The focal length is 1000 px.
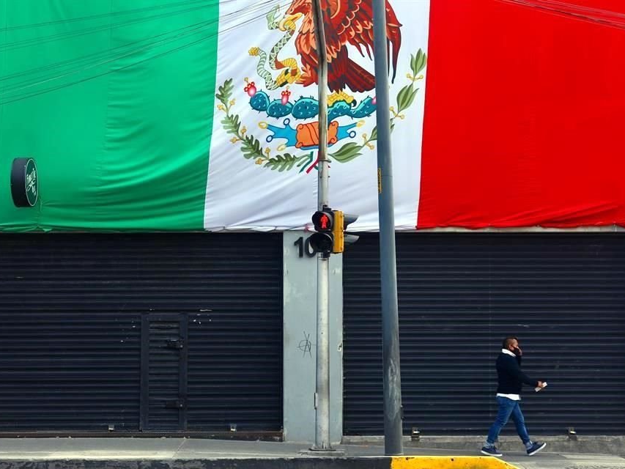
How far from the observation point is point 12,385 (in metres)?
16.3

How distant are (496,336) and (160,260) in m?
5.62

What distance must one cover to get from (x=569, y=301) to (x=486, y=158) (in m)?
2.73

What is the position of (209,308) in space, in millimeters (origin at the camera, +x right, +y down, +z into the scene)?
(-1673, 1201, 16386)

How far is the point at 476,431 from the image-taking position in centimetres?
1634

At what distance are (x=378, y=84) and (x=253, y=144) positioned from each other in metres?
2.99

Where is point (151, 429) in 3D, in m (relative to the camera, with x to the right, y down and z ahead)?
(-2.61, 3.16, 16.25)

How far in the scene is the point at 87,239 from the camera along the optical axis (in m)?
16.3

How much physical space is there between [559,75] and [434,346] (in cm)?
484

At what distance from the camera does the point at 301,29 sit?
16.2 meters

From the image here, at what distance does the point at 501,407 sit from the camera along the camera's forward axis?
49.3 feet

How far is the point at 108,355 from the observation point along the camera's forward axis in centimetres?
1632

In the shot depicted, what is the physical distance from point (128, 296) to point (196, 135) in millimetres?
2849

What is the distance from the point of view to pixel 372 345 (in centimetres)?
1638

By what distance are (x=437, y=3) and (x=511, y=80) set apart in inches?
68.4

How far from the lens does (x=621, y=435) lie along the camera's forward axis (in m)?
16.3

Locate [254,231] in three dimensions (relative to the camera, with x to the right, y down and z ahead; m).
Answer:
(-0.93, -0.05, 16.15)

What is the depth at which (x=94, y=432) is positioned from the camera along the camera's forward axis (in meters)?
16.2
